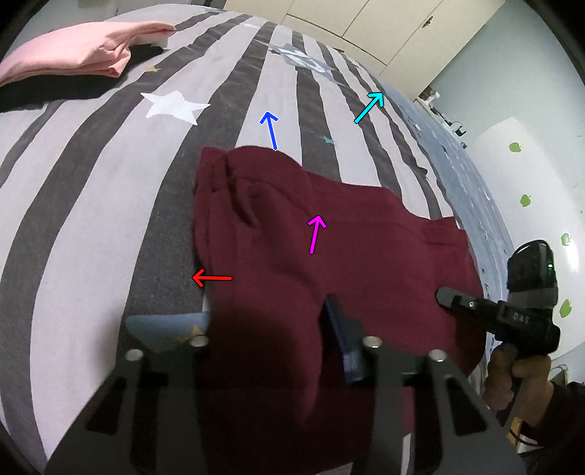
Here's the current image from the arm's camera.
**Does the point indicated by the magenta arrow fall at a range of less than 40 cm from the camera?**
yes

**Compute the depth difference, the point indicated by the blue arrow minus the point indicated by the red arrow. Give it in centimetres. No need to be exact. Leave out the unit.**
11

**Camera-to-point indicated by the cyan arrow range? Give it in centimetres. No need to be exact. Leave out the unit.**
54

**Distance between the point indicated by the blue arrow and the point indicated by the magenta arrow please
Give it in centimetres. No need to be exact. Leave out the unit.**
16

